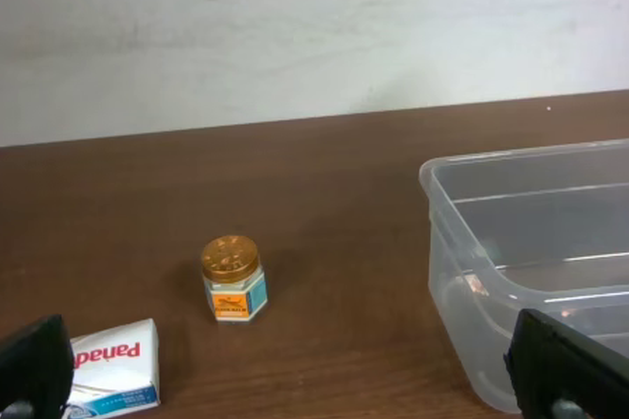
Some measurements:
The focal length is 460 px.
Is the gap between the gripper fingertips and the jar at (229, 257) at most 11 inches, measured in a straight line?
yes

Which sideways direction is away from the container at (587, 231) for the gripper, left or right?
left

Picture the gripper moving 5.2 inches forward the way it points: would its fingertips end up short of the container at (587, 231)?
yes

